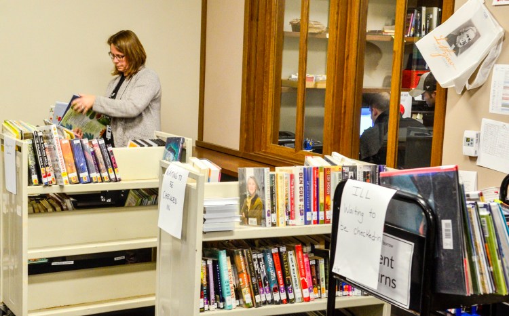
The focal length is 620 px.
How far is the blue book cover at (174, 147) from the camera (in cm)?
323.4
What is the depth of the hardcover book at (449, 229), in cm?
162.4
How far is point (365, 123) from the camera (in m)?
3.441
